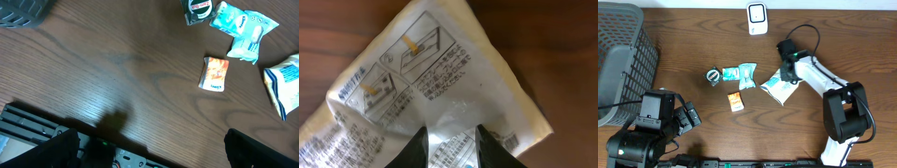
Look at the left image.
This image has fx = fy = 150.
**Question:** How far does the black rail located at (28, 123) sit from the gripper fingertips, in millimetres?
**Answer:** I'd put it at 321mm.

